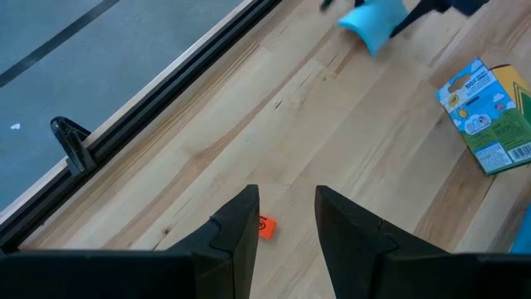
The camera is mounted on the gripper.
What's the approach-axis offset to the black frame rail near <37, 208> from the fingertips?
Answer:
16 cm
Which way should the end effector shift to line up with the black frame rail near <37, 208>, left or right?
Answer:
Left
vertical distance from gripper axis to the orange eraser near <268, 223> (end-effector frame)?
Answer:
12 cm down
To get the tool pointing straight at the small box near <484, 96>, which way do I go and by how much?
Answer:
23 cm to the right, then 1 cm up
Ignoring left-right and up-down, how far ahead of the fingers along the gripper's pointing direction is the orange eraser near <268, 223>?
Answer:
15 cm
